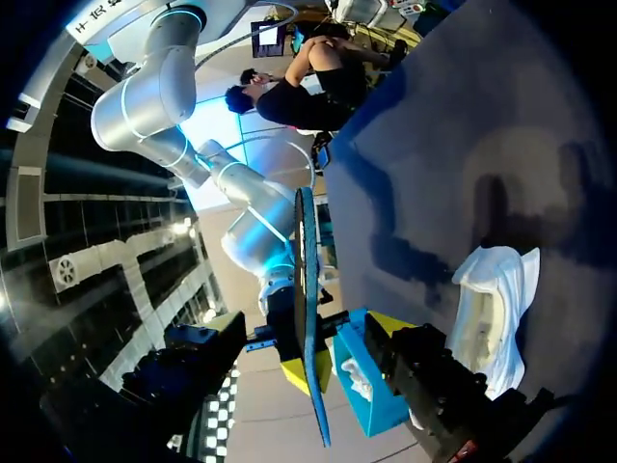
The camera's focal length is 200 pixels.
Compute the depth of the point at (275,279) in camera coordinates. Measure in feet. Approximately 1.1 ft
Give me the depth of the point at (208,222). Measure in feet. Approximately 6.9 ft
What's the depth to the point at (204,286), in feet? Approximately 22.7 ft
